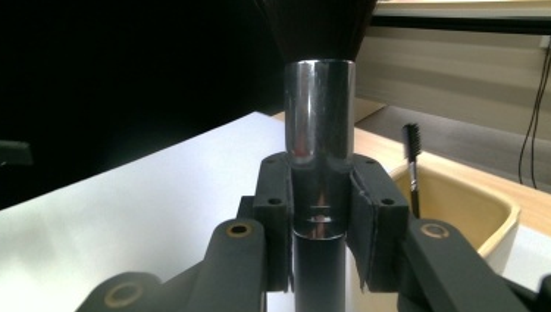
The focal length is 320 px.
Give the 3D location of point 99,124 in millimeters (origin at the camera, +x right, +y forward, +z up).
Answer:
(-445, 824, 80)

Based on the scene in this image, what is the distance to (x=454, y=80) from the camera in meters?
1.329

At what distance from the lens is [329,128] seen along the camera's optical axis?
75mm

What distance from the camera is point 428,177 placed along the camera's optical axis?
229 millimetres

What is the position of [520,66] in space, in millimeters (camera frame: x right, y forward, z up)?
(903, 1130, 327)

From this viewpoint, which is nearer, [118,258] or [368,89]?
[118,258]

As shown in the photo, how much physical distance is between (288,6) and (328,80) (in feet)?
0.061

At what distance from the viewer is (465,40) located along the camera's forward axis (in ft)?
4.056

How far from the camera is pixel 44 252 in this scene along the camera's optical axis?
37.2cm

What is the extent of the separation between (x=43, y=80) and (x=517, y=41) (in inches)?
57.43

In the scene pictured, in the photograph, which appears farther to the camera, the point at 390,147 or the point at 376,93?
the point at 376,93

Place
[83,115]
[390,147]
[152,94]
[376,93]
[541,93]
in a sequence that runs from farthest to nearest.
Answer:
[376,93] → [541,93] → [152,94] → [83,115] → [390,147]

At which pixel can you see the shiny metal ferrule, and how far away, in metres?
(319, 117), 0.075 metres

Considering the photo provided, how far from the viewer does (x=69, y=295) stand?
1.025 feet

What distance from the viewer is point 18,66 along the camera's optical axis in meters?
0.695

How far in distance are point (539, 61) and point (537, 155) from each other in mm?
380

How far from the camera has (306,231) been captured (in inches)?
3.44

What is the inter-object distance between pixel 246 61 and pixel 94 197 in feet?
2.352
